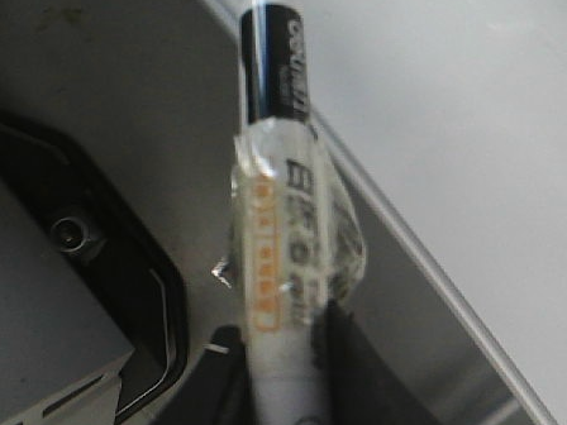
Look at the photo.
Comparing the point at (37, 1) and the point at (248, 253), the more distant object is the point at (37, 1).
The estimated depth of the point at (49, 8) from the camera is 106.4 cm.
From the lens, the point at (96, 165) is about 106.4 cm away.
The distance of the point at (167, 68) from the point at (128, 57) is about 6.9 cm.
